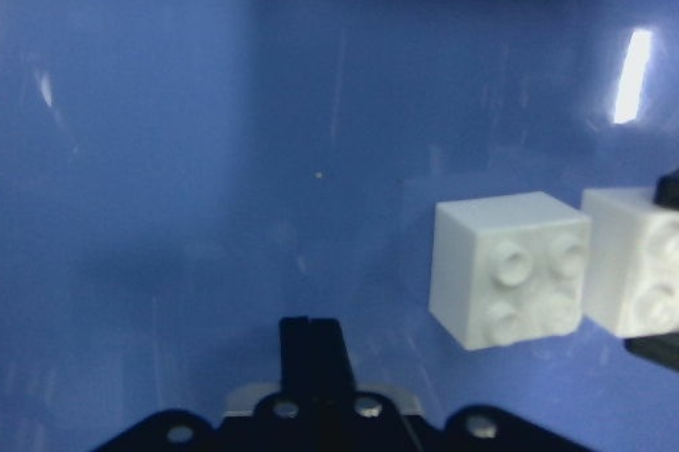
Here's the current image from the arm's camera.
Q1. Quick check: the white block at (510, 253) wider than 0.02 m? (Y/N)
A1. Y

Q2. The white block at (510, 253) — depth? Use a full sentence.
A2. Relative to the camera, the white block at (510, 253) sits at a depth of 14.1 cm.

